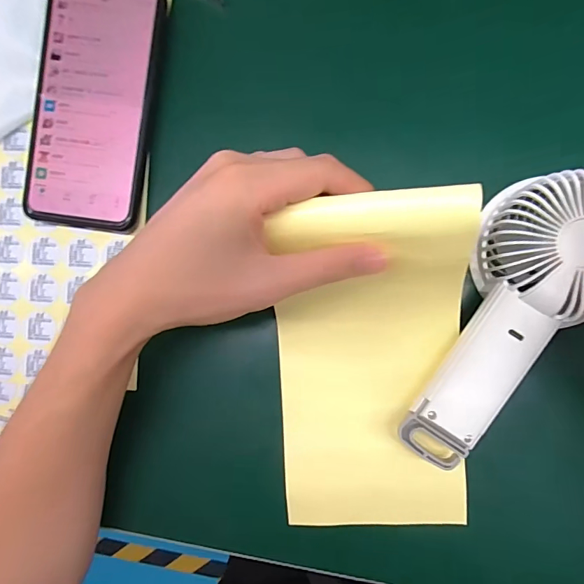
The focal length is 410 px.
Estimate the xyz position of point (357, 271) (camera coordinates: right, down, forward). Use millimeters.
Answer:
(33, -10, 206)

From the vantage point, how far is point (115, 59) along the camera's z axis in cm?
27.3

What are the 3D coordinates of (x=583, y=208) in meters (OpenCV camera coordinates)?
(0.147, -0.042, 0.208)

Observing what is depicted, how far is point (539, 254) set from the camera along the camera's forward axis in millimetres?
216

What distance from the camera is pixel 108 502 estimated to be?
263 mm

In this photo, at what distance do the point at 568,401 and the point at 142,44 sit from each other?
0.36 metres

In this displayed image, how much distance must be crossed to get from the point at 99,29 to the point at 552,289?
315mm

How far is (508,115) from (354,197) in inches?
9.81

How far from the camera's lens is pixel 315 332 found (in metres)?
0.26

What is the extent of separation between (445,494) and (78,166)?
0.32 m

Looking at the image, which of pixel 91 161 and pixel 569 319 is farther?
pixel 91 161

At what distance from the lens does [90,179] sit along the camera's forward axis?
0.890 feet

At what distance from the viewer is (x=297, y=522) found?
0.836 ft

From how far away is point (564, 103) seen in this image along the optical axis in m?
0.35

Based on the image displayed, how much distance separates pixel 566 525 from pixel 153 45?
0.40 m

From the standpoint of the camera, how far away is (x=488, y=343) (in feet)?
0.72

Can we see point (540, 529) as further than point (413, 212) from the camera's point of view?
Yes

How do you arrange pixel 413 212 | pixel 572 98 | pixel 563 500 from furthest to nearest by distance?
pixel 572 98, pixel 563 500, pixel 413 212

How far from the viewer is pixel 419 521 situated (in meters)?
0.25

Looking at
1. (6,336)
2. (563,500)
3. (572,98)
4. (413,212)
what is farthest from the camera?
(572,98)

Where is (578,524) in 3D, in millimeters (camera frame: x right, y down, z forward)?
(178, 145, 246)

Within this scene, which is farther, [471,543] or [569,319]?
[471,543]

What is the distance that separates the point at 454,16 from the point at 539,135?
0.12 meters
